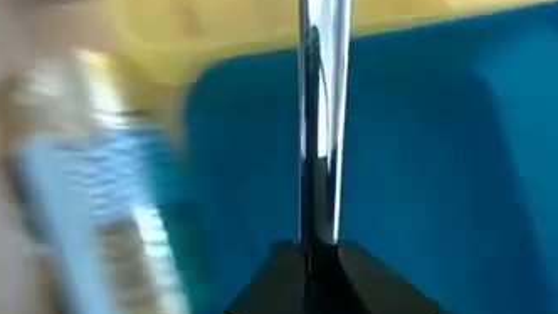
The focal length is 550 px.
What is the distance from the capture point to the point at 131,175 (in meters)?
0.183

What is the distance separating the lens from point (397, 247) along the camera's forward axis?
264 millimetres

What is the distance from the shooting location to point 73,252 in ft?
0.561

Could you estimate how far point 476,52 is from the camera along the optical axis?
26.5cm

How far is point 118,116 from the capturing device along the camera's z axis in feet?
0.613

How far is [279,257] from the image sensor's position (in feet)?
0.321

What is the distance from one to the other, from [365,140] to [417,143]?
0.092ft

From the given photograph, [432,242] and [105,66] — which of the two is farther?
[432,242]

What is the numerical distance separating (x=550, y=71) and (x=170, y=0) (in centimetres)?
17.6

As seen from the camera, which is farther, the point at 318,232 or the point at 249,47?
the point at 249,47

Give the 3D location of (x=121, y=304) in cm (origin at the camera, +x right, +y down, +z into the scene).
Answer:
(-5.1, 4.7, 17.3)

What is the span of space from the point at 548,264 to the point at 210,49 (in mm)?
197

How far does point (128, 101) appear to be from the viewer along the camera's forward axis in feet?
0.631

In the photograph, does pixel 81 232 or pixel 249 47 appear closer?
pixel 81 232

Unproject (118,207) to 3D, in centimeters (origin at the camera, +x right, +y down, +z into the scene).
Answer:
(-5.3, 1.7, 17.8)

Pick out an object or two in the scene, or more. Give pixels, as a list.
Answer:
- thin silver utensil [320, 83]

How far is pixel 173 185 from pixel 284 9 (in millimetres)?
118

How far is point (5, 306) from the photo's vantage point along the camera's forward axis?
0.215m
